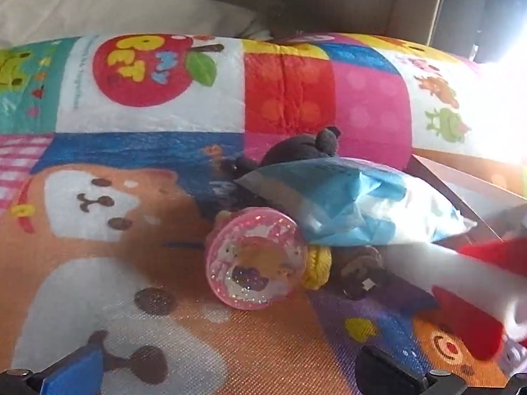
1. Width of the pink round toy at (253,262) greater than 4 cm?
(A) Yes (B) No
A
2. How far does the camera sit from the pink round toy at (253,262)?
(A) 20 cm (B) 9 cm
A
